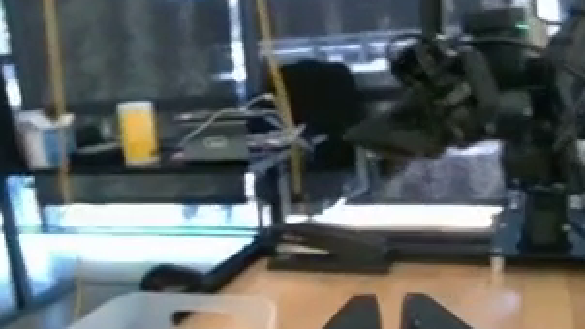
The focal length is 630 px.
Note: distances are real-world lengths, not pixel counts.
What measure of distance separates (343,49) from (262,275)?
2336 millimetres

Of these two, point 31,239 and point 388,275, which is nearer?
point 388,275

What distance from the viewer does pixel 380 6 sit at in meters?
2.91

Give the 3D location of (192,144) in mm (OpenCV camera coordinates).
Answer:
(-337, -65, 2198)

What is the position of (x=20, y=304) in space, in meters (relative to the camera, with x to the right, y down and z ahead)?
(-1.303, 0.680, 3.053)

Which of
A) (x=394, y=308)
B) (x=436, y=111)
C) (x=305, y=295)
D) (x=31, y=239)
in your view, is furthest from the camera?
(x=31, y=239)

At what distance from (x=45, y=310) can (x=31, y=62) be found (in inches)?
51.26

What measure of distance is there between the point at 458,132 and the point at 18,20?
3316 millimetres

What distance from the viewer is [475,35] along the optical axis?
626 millimetres

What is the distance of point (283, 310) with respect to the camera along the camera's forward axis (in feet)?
2.14

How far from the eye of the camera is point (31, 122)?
2.38 m

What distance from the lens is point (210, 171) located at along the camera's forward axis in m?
2.15

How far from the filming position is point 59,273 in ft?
11.09

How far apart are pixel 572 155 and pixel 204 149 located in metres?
1.62

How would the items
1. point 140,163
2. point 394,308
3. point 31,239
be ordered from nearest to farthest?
point 394,308 < point 140,163 < point 31,239

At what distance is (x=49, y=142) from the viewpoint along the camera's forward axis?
238.8 centimetres

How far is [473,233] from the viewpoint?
0.80 metres

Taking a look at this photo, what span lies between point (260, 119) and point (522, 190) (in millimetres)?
1597

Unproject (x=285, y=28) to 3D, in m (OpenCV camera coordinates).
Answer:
(-0.025, -0.640, 3.048)

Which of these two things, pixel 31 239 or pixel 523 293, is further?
pixel 31 239

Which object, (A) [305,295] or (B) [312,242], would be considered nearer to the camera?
(A) [305,295]

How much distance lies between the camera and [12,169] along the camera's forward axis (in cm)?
243.5

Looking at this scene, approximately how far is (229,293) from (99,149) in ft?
5.92
